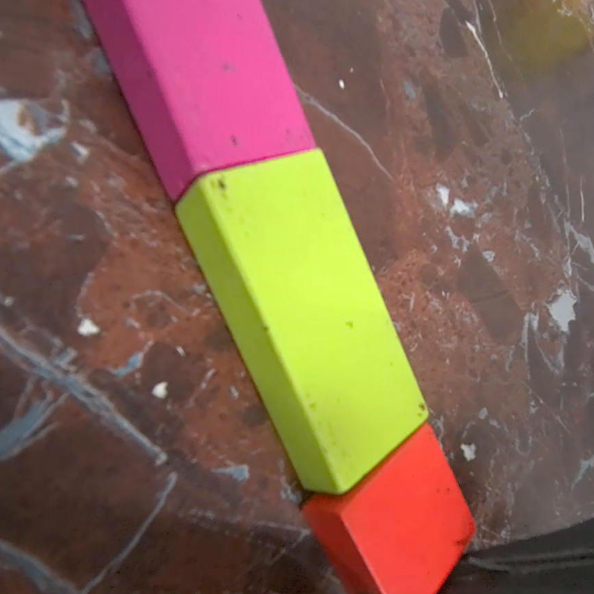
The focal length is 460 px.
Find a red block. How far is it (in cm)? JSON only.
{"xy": [394, 530], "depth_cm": 9.4}
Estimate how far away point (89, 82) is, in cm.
8.4
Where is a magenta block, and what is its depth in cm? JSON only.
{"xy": [174, 8], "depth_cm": 8.0}
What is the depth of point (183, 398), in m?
0.09
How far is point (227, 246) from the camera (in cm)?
8.1
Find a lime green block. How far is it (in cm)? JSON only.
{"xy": [266, 224], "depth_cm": 8.5}
